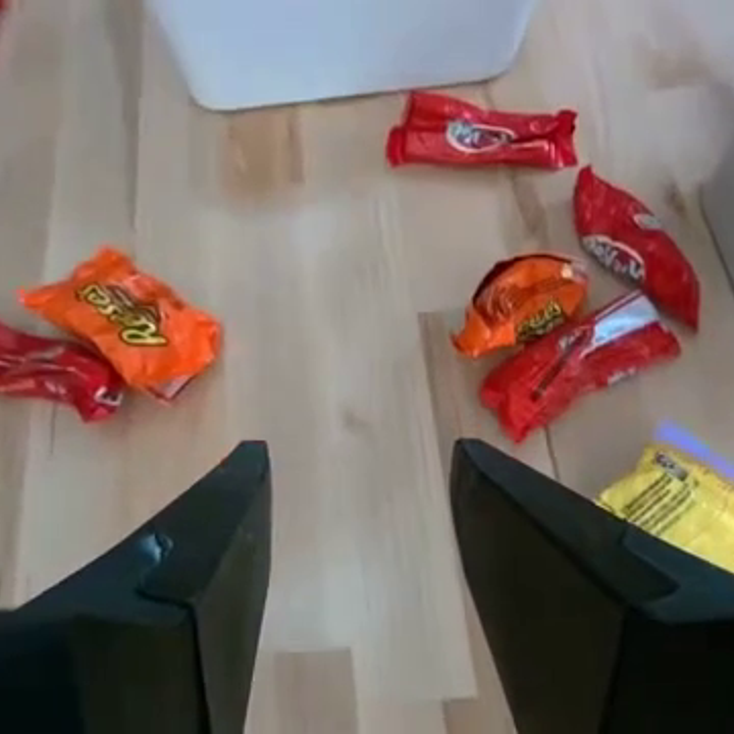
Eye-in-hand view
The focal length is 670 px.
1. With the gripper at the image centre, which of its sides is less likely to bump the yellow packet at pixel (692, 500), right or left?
left
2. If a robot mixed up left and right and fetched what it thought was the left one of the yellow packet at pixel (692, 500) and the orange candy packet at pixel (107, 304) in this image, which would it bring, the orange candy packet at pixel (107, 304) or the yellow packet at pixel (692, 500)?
the yellow packet
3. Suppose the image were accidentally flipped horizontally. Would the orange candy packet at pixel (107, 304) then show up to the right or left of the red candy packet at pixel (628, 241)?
right
